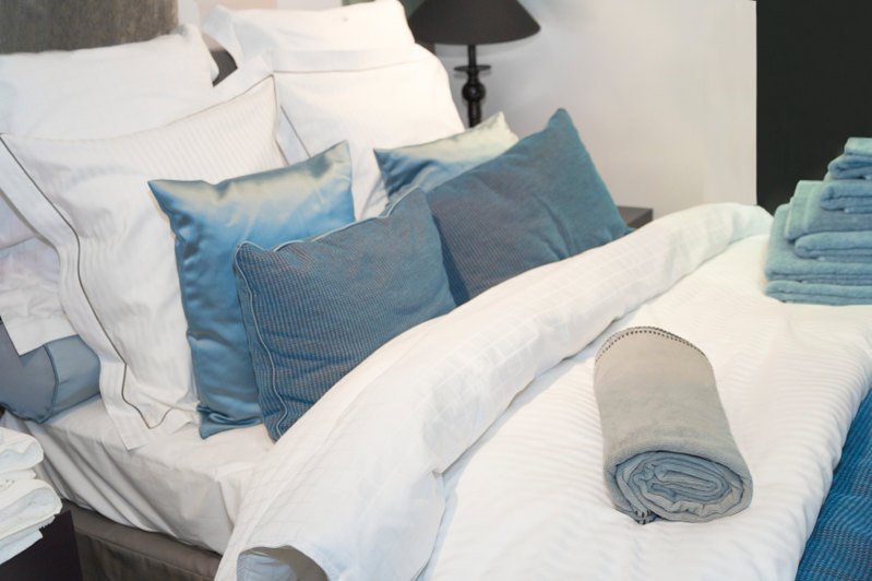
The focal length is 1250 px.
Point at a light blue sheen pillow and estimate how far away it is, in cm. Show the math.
Pixel: (214, 264)
Edges: (201, 435), (275, 170)
Apparent span = sqrt((275 - 201)^2 + (435 - 170)^2) = 275 px
True span ≈ 48.4 cm
Distance = focal length * true span / apparent span = 1250 * 48.4 / 275 = 220.0 cm
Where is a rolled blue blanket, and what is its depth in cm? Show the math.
Pixel: (666, 431)
Edges: (626, 329), (701, 521)
Apparent span = sqrt((701 - 626)^2 + (521 - 329)^2) = 206 px
True span ≈ 28.8 cm
Distance = focal length * true span / apparent span = 1250 * 28.8 / 206 = 174.8 cm
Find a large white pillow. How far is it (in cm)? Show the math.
Pixel: (367, 106)
Edges: (279, 93), (461, 121)
Apparent span = sqrt((461 - 279)^2 + (121 - 93)^2) = 184 px
True span ≈ 41.2 cm
Distance = focal length * true span / apparent span = 1250 * 41.2 / 184 = 279.9 cm
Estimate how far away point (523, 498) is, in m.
1.771
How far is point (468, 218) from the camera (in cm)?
251.3
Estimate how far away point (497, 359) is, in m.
1.967
